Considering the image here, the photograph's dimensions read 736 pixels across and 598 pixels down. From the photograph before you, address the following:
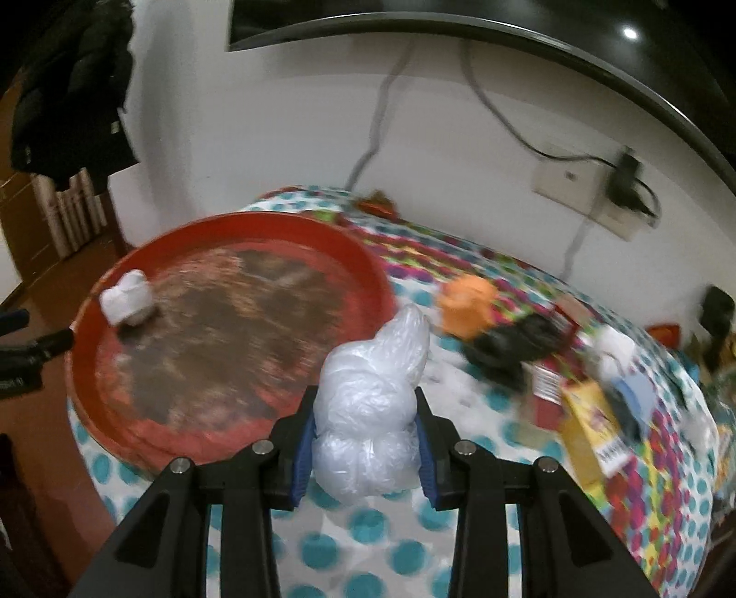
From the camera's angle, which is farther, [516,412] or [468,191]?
[468,191]

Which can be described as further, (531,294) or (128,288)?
(531,294)

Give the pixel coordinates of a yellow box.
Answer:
[593, 436]

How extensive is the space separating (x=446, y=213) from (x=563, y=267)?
0.673ft

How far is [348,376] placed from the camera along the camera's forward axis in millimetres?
95

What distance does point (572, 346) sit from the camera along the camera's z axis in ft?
0.859

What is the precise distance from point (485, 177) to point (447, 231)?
11.1 cm

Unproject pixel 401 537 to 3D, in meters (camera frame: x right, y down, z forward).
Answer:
(0.023, 0.132, 0.131)

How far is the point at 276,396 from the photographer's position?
0.642 feet

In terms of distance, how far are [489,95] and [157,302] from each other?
48.5cm

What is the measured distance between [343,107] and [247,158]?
272 millimetres

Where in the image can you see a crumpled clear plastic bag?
[377, 391]

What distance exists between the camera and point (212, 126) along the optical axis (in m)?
0.500

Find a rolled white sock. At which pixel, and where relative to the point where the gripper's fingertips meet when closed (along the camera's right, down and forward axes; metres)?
[128,299], offset (-0.222, -0.054, 0.069)

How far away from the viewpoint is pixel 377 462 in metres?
0.083

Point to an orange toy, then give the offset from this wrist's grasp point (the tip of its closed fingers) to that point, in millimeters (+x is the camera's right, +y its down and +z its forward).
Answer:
[466, 306], offset (86, -46, 97)

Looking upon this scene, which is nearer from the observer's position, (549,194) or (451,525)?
(451,525)

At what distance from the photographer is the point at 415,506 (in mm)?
146

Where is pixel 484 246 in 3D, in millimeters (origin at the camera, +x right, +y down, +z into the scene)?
(189, -110, 400)

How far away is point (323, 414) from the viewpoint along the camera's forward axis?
0.089 meters

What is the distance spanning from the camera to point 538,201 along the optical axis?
318 millimetres

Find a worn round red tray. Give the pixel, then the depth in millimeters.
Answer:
(364, 272), 289 millimeters
